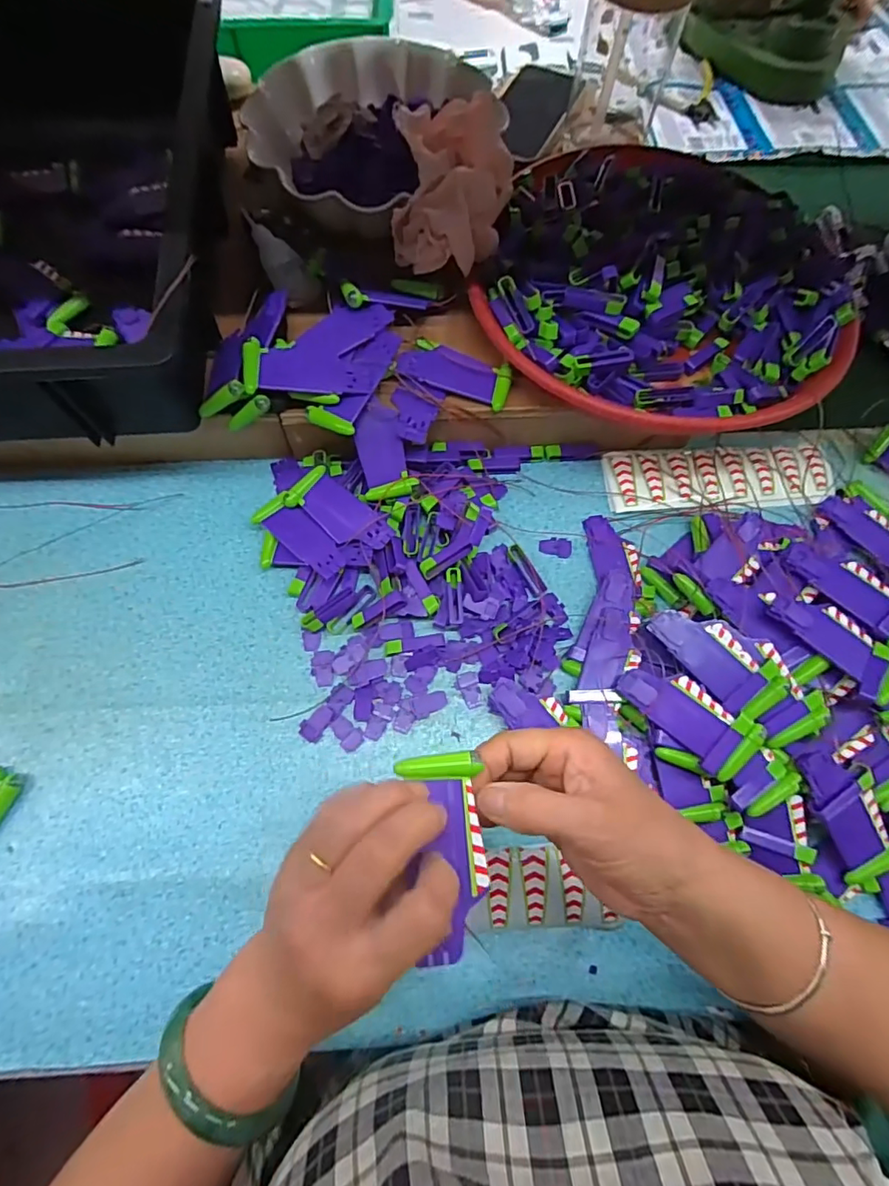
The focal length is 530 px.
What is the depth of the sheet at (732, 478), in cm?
46.6
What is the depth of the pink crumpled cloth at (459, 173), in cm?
42.0
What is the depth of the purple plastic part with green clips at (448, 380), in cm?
42.2
